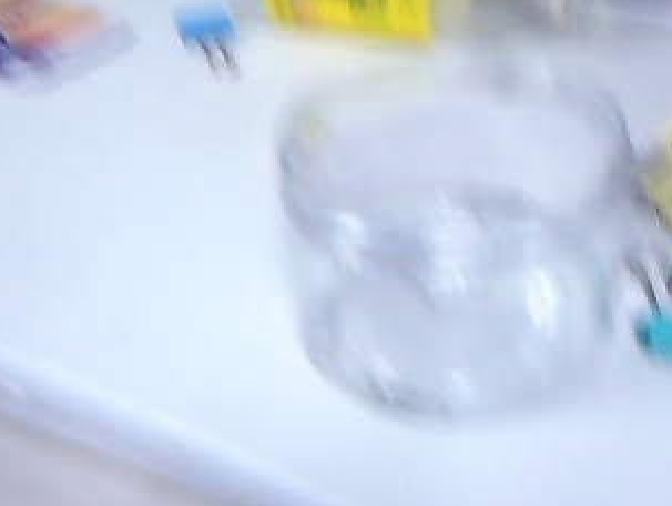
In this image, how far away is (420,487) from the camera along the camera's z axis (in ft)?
0.889

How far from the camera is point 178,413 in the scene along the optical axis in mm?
297

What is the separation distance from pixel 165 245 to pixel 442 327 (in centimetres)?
10.6

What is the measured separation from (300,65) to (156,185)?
10.4cm

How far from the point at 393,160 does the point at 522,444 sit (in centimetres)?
10.6

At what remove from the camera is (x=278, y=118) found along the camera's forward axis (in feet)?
1.384

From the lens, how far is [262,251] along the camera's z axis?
13.86 inches

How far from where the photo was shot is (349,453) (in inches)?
11.06

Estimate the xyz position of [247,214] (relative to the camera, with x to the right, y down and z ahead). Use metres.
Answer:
(-0.033, -0.014, 0.369)

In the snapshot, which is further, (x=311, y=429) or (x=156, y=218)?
(x=156, y=218)

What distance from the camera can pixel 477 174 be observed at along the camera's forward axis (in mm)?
369

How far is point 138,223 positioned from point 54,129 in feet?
0.276

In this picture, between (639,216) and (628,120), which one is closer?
(639,216)

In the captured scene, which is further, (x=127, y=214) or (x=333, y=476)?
(x=127, y=214)

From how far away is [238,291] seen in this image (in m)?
0.336

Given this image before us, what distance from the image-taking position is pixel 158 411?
0.298 m

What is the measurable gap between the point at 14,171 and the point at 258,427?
17.6 centimetres

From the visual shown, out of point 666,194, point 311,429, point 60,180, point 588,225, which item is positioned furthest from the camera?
point 60,180

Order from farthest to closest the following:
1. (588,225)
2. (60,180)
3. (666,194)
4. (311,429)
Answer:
1. (60,180)
2. (666,194)
3. (311,429)
4. (588,225)

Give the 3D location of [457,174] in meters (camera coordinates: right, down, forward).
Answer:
(0.044, -0.029, 0.365)

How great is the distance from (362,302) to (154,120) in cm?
15.0

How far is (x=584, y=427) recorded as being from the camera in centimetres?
28.3

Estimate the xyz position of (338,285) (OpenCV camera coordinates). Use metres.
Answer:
(0.001, 0.011, 0.336)
